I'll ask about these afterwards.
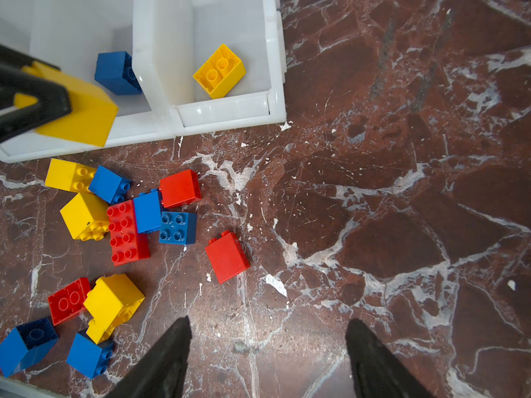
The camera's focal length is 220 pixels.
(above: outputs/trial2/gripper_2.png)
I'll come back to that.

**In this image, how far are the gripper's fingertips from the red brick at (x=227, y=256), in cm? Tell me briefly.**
Around 14 centimetres to the red brick at (x=227, y=256).

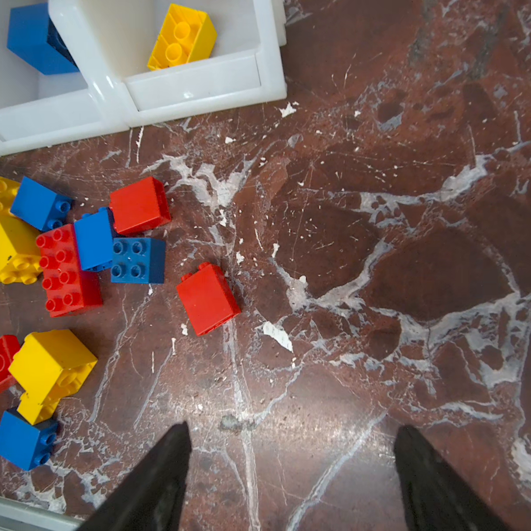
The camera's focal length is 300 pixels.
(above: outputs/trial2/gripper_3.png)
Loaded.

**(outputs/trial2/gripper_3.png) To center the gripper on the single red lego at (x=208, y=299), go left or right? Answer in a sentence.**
I'm going with left.

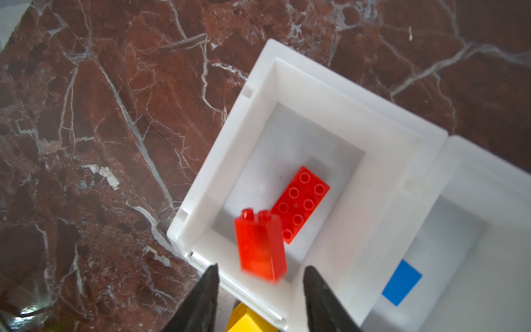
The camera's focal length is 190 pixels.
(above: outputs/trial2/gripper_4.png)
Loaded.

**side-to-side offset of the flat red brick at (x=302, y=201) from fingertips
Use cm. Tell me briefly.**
From here, 4 centimetres right.

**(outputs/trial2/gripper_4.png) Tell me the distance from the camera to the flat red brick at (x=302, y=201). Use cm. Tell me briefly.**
17 centimetres.

